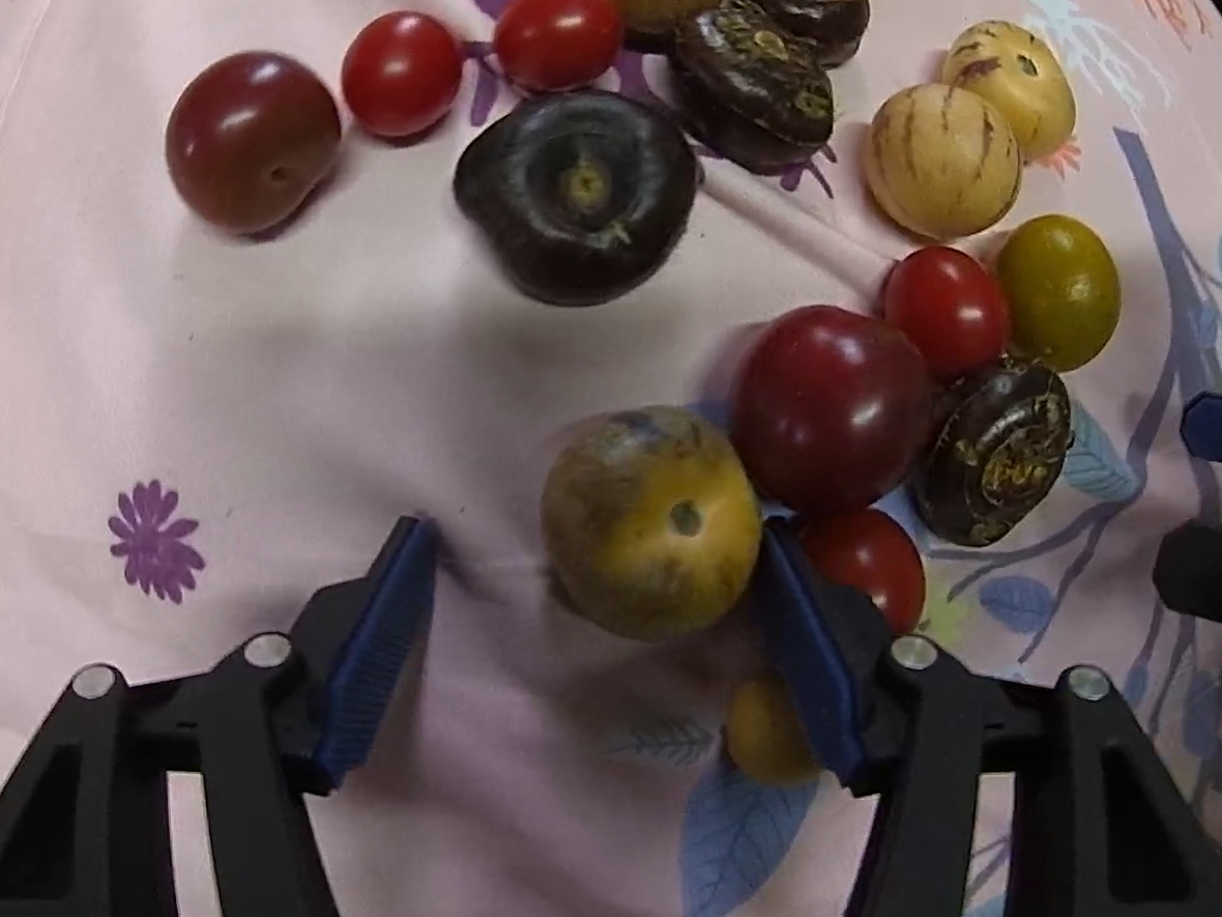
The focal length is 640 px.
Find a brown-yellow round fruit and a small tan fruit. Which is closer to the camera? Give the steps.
Brown-yellow round fruit: at (650, 517), depth: about 10.2 cm
Small tan fruit: at (1001, 63), depth: about 14.2 cm
Depths: 10.2 < 14.2
Closer to the camera: brown-yellow round fruit
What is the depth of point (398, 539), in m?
0.108
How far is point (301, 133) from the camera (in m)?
0.115
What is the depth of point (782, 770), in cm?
10.1
